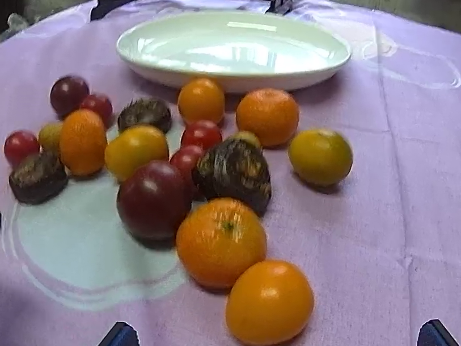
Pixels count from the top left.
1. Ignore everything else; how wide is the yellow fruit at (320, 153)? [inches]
Roughly 1.6 inches
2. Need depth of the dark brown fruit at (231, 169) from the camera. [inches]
Roughly 7.3 inches
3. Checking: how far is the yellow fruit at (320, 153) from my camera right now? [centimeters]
Roughly 21.1 centimeters
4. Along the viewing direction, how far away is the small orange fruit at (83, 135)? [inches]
Roughly 7.6 inches
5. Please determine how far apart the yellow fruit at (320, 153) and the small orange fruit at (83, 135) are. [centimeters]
Roughly 15.2 centimeters
